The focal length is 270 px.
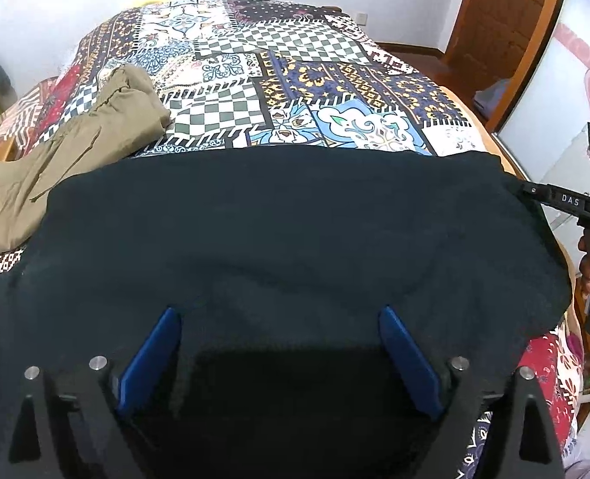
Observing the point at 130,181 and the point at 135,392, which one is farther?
the point at 130,181

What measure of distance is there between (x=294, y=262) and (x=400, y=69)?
387 millimetres

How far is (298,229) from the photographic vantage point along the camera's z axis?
145 millimetres

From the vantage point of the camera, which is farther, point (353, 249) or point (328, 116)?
point (328, 116)

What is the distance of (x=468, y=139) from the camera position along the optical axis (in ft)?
0.88

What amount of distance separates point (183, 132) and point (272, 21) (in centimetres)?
37.2

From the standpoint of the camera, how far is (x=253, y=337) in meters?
0.12

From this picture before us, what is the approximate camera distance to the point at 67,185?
0.15 m

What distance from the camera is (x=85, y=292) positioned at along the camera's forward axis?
113mm

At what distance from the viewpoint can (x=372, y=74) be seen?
32.8 centimetres

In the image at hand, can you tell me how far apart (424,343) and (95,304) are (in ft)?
0.51

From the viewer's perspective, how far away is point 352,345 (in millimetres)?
116

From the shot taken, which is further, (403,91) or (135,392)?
(403,91)

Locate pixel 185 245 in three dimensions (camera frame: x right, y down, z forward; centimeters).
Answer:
(-5.8, 0.3, 13.4)

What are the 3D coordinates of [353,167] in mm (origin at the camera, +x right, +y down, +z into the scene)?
(40, -49, 177)

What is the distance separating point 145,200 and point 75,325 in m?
0.09

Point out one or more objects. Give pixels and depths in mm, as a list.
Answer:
- patchwork bedspread [300,76]: 279 mm
- black pants [269,233]: 142 mm

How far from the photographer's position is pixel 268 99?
0.854 feet
